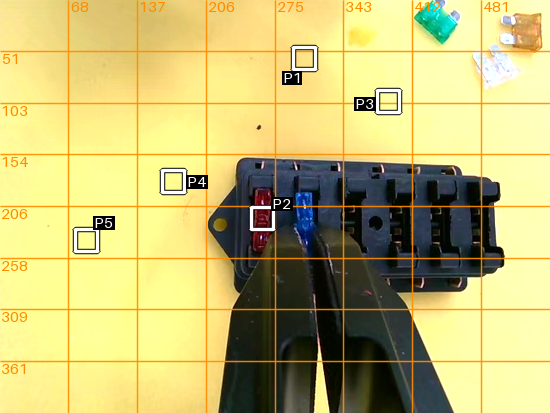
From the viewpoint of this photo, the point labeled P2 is 11 centimetres away.
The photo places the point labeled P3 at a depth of 15 centimetres.
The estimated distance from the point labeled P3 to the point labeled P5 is 13 centimetres.
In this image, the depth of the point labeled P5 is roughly 12 centimetres.
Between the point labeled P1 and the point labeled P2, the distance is 8 centimetres.
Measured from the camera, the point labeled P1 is 14 centimetres away.
